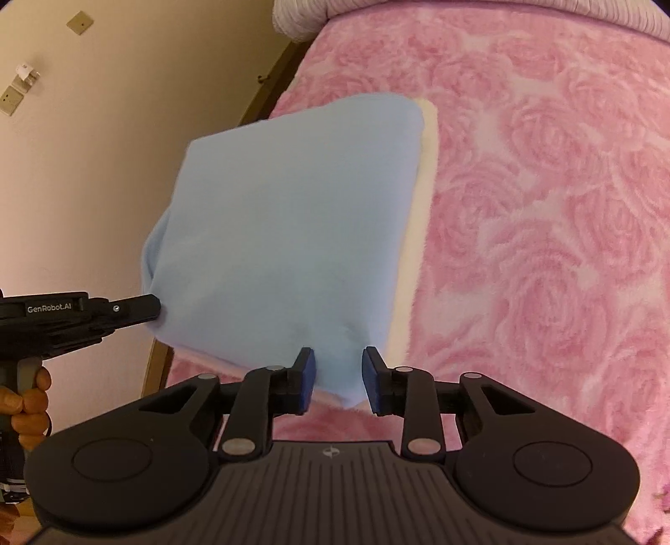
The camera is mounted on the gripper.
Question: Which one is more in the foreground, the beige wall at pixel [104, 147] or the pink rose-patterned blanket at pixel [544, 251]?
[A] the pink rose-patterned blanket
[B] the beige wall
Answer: [A] the pink rose-patterned blanket

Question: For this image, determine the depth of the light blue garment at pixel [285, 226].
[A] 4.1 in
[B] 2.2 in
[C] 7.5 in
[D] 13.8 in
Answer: [C] 7.5 in

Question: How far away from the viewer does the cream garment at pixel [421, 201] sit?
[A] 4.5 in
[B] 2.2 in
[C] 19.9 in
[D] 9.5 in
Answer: [D] 9.5 in

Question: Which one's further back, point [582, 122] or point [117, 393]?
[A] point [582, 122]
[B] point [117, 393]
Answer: [B] point [117, 393]

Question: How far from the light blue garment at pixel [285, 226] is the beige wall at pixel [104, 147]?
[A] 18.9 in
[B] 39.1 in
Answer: [B] 39.1 in

